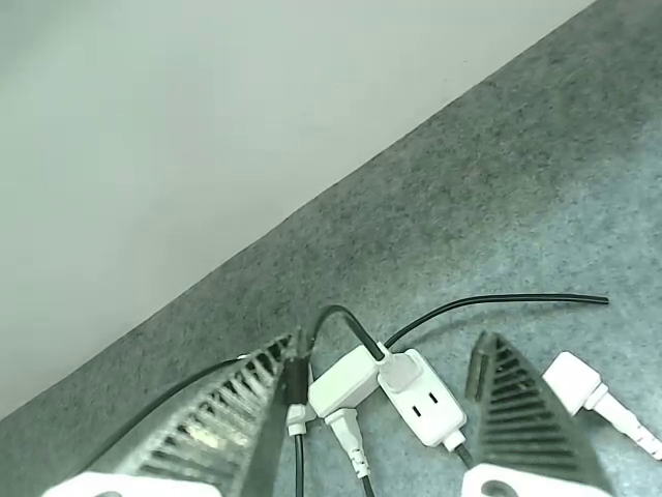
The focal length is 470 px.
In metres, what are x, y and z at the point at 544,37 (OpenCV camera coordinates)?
(0.139, -0.145, 0.322)

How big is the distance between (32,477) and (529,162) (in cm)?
48.9

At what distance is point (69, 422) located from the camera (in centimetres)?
41.5

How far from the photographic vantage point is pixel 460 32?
0.298m

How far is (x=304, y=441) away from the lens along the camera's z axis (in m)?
0.308

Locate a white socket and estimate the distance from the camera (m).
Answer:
(419,398), 0.264 m

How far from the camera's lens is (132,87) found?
0.821 feet

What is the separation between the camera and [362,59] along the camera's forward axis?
0.288m

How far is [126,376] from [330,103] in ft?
0.940

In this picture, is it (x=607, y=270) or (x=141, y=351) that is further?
(x=141, y=351)

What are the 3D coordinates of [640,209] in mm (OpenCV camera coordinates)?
(166, -22, 260)

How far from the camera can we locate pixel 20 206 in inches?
11.12

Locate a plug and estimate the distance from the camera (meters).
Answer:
(347, 378), 0.278 meters

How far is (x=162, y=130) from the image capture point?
27.8cm

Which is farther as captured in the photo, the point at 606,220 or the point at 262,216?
the point at 262,216

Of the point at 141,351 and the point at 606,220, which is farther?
the point at 141,351

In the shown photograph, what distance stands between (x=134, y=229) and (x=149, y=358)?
12.6 cm

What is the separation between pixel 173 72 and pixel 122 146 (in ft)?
0.185

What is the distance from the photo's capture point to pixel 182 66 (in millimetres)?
251

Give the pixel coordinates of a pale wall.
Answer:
[208, 124]
